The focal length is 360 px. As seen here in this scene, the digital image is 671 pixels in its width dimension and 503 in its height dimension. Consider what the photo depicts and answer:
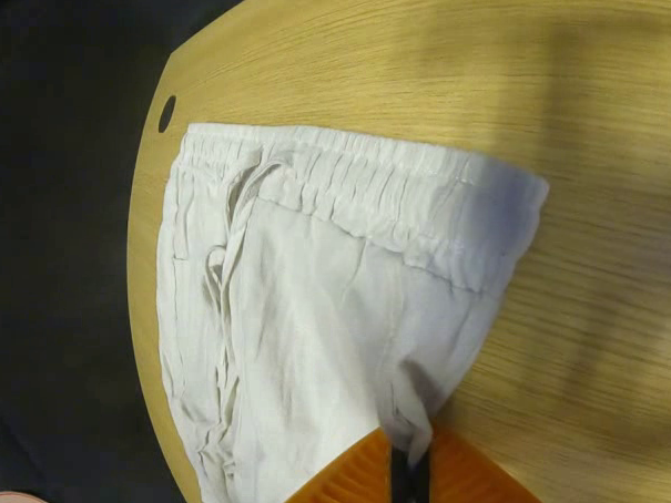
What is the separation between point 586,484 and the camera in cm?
7.9

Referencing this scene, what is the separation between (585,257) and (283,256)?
13.9 centimetres

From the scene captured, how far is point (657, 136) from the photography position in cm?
7.0

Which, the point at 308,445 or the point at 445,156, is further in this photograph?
the point at 308,445

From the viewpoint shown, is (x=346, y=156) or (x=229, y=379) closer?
(x=346, y=156)

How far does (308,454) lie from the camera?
0.170 m

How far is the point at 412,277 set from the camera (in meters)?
0.130

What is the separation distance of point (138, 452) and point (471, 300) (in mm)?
817

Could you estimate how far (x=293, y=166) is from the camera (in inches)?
7.20

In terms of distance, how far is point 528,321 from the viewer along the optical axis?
0.103m

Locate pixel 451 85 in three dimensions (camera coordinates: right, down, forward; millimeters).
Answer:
(43, -78, 124)

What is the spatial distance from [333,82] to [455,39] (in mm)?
73

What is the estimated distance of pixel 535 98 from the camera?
100mm

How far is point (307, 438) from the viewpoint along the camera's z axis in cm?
17.0

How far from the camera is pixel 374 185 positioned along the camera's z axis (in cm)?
14.5

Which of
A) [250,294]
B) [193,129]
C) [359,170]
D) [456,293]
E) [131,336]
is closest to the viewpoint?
[456,293]

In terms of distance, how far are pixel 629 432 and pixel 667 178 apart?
3.79 inches

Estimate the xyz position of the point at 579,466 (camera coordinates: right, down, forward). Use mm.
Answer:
(84, 89, 83)

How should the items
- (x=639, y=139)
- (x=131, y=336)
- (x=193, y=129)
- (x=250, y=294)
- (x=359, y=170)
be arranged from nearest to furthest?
(x=639, y=139) → (x=359, y=170) → (x=250, y=294) → (x=193, y=129) → (x=131, y=336)

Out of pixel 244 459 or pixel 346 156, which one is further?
pixel 244 459

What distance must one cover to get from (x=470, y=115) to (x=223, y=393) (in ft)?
0.846

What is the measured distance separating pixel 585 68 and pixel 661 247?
0.075 m

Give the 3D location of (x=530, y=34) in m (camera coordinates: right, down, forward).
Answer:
(0.069, -0.099, 0.098)
